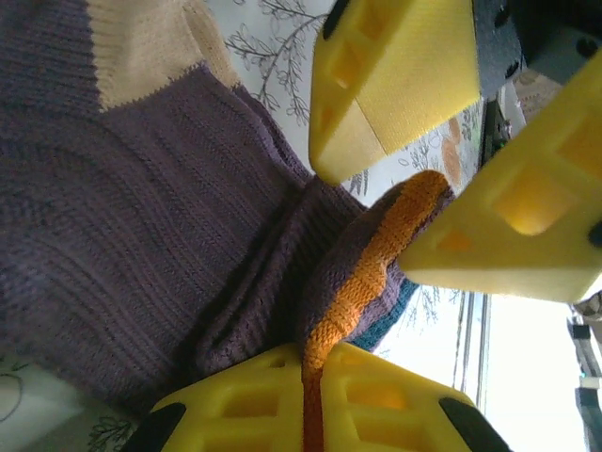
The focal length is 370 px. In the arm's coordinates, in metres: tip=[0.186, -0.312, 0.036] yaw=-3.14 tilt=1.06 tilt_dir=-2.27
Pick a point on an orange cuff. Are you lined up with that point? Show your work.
Orange cuff: pixel (376, 264)
Going straight down, the gripper lands at: (259, 358)
Offset right in the image ~ 0.001 m
Offset up in the image ~ 0.022 m
Image right, in the arm's axes = (cos(yaw), sin(yaw)) = (cos(-3.14), sin(-3.14)) = (-1.000, -0.002)
Image up, in the arm's axes = (-sin(yaw), cos(yaw)) = (0.002, -1.000)
Move = offset right * image right + offset up * image up = 0.001 * (-1.000, -0.002) + 0.022 * (0.002, -1.000) = (-0.001, -0.022) m
New position = tip + move = (0.186, -0.312) + (-0.001, -0.022) = (0.185, -0.334) m
Distance to move = sqrt((-0.001)**2 + (-0.022)**2) = 0.022 m
Lined up (within 0.02 m)? 0.022 >= 0.02, so no
